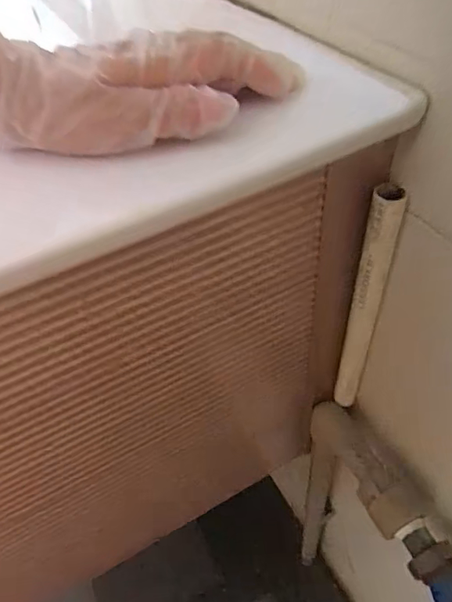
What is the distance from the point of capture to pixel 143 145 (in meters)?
0.224

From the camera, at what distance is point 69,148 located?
228mm

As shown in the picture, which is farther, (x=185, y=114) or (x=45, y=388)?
(x=45, y=388)

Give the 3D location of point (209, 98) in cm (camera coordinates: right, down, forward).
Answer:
(-0.7, -9.3, 21.5)

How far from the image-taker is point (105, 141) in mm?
220

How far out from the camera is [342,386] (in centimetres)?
42.5

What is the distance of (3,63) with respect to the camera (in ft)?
0.688

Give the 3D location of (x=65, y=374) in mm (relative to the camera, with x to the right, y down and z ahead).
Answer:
(-147, 67, 428)

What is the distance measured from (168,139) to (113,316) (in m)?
0.227

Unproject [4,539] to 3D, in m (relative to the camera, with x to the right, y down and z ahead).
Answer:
(-0.207, 0.223, 0.439)

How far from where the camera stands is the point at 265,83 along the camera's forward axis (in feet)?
0.803

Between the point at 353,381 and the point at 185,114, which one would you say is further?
the point at 353,381

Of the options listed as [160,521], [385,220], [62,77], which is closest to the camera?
[62,77]

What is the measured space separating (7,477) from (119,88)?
37.3 centimetres

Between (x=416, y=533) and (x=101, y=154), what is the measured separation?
361 millimetres

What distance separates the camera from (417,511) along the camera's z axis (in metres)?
0.377

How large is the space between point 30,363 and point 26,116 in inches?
10.07

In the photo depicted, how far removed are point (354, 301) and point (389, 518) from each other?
0.596ft

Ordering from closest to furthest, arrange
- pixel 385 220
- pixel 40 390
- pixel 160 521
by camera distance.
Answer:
1. pixel 385 220
2. pixel 40 390
3. pixel 160 521

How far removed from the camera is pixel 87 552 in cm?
47.1

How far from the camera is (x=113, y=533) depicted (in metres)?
0.476

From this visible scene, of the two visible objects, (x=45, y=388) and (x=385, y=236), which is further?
(x=45, y=388)

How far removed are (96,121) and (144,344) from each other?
10.33 inches
